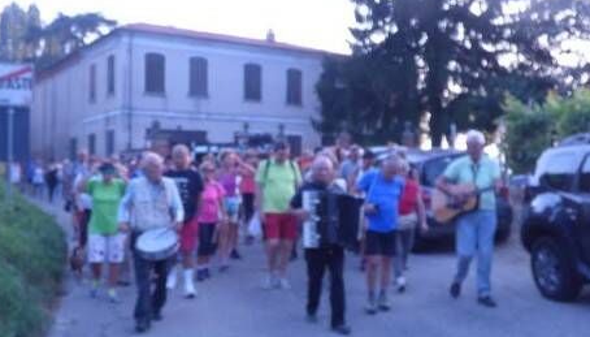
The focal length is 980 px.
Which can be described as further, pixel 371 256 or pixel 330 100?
pixel 330 100

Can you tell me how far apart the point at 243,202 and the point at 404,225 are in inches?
224

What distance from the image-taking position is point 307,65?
4865 cm

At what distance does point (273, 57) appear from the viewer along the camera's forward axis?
47525 millimetres

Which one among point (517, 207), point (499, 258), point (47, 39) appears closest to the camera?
point (499, 258)

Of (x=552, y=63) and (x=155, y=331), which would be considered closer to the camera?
(x=155, y=331)

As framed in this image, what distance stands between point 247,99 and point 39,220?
3123cm

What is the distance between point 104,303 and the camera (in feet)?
37.7

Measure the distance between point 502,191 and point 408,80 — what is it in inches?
973

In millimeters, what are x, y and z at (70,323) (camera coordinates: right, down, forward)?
(-2376, 1640, 10249)

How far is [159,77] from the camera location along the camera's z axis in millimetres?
43833

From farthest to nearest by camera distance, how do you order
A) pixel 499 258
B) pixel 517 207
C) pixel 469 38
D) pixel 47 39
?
1. pixel 47 39
2. pixel 469 38
3. pixel 517 207
4. pixel 499 258

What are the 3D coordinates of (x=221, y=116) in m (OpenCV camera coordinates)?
(-3.46, -2.45, 45.94)

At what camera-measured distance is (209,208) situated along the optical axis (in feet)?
42.5

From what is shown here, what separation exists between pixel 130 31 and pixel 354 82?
10091 millimetres

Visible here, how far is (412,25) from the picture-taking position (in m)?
40.1

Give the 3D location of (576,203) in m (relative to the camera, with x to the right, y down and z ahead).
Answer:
(2.94, 0.37, 10.35)

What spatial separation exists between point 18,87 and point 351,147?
5.54 metres

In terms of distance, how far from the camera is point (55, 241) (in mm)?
15067

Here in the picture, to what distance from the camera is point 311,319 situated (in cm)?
980

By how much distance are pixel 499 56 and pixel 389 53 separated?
462 cm

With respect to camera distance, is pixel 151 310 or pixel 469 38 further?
pixel 469 38

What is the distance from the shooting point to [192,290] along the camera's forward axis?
38.1 ft
